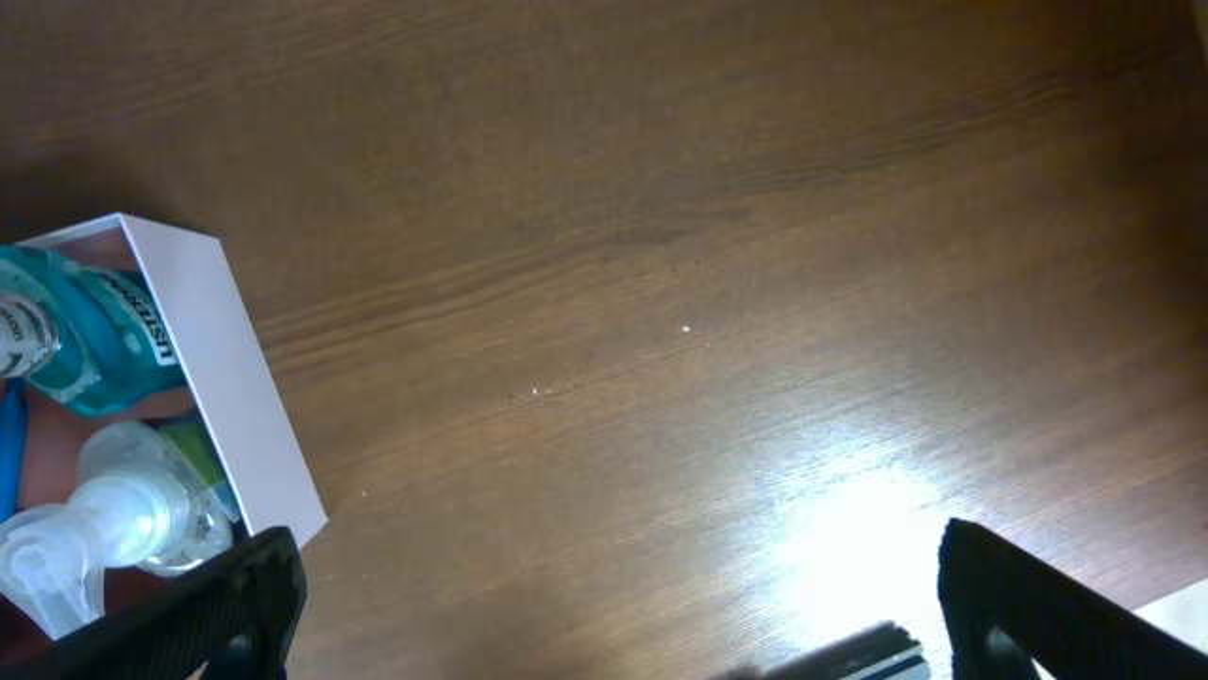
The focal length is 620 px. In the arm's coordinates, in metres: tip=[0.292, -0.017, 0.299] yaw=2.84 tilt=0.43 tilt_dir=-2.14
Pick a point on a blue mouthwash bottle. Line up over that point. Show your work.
Blue mouthwash bottle: at (85, 346)
Where the gripper would land: (542, 383)
Error right in the picture ≈ -0.189 m
Error up in the picture ≈ 0.027 m
Picture right, in the arm's axes = (cos(yaw), sin(yaw)) = (cos(2.84), sin(2.84)) = (-0.955, 0.297)
Picture up, in the arm's axes = (-sin(yaw), cos(yaw)) = (-0.297, -0.955)
Move = error right × picture right + error up × picture up = -0.189 × (-0.955, 0.297) + 0.027 × (-0.297, -0.955) = (0.172, -0.082) m
New position = tip + move = (0.292, -0.017) + (0.172, -0.082) = (0.464, -0.099) m
Length of the move = √(0.172² + (-0.082)²) = 0.191 m
Lined up already (within 0.02 m)? 0.191 ≥ 0.02, so no
